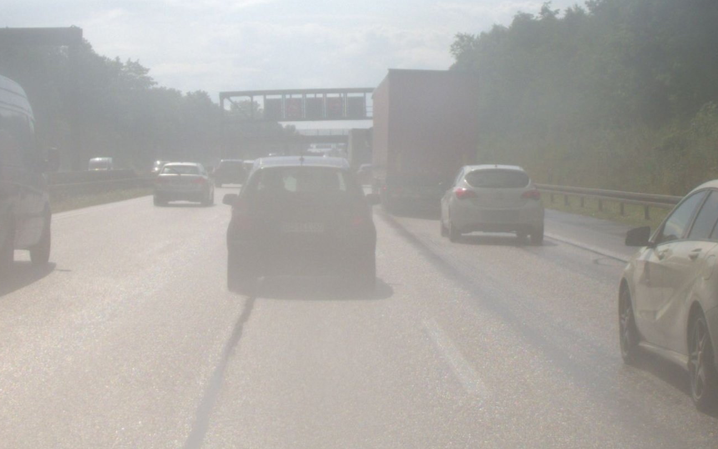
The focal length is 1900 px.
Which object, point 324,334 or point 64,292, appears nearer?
point 324,334

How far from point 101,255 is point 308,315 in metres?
11.5

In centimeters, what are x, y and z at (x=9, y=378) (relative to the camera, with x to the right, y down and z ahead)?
(-251, 110, 1364)

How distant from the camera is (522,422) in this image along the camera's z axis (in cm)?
1104

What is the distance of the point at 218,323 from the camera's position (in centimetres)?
1798

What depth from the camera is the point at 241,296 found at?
827 inches

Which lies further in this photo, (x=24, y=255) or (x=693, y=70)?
(x=693, y=70)

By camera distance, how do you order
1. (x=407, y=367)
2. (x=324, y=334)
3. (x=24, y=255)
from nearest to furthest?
(x=407, y=367) → (x=324, y=334) → (x=24, y=255)

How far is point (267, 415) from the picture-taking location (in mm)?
11711

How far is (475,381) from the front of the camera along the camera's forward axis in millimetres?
13369

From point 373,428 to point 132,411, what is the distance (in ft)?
5.34

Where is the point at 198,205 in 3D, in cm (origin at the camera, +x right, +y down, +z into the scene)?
(-532, -63, 6281)

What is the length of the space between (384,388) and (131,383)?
176 cm

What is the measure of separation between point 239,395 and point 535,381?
93.7 inches

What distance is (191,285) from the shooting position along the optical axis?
75.7ft

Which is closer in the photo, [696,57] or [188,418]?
[188,418]

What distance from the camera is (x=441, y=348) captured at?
1573cm

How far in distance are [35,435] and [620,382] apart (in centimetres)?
479

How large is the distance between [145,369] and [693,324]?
3.98 m

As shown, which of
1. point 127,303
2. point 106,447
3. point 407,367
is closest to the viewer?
point 106,447

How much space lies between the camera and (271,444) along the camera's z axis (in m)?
10.2

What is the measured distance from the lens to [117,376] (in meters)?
13.4

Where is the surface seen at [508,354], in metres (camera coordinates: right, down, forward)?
(1.19, 1.03, 15.15)
